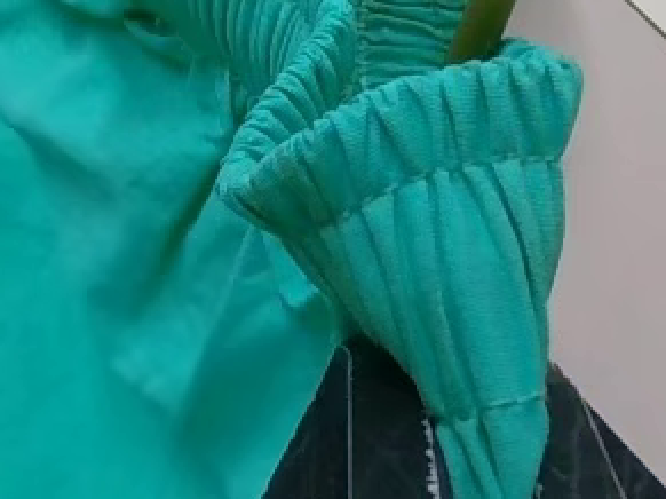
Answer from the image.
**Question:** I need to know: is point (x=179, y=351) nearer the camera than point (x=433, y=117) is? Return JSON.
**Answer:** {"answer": false}

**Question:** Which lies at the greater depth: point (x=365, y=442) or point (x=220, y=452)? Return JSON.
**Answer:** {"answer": "point (x=220, y=452)"}

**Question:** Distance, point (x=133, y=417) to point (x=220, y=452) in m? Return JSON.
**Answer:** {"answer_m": 0.023}

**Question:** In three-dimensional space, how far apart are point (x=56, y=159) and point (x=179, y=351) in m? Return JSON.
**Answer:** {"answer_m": 0.061}

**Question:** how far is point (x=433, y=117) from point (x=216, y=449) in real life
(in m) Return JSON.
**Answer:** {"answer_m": 0.137}

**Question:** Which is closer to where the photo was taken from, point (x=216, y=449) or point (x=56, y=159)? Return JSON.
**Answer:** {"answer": "point (x=216, y=449)"}

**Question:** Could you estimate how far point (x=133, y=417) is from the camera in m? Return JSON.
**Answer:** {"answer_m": 0.199}

